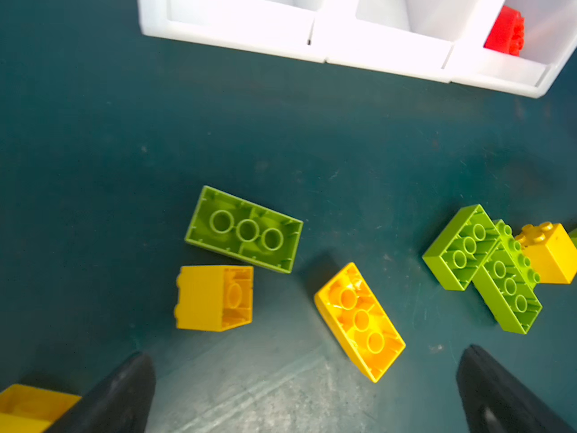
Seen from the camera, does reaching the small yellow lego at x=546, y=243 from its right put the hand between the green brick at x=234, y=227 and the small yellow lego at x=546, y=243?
No
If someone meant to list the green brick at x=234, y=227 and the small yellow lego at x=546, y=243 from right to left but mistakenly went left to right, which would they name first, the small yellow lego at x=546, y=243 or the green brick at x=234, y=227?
The green brick
